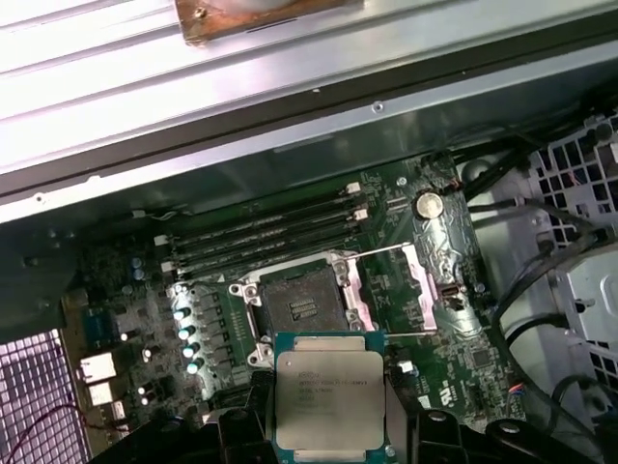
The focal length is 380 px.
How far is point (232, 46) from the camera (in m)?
0.325
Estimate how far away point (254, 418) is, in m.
0.108
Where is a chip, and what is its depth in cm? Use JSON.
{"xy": [303, 304], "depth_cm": 29.1}
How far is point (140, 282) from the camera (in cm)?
29.6
